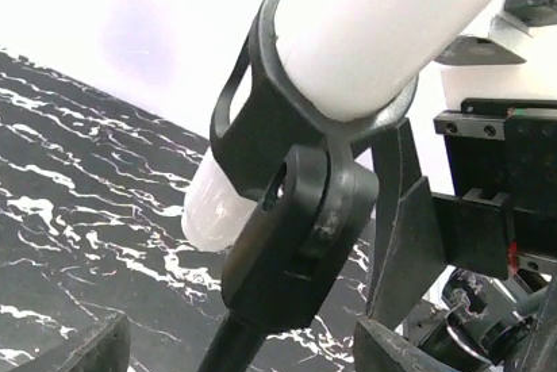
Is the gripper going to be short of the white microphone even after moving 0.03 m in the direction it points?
no
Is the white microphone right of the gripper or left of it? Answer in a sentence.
Aligning the TCP with the white microphone requires a shift to the right.
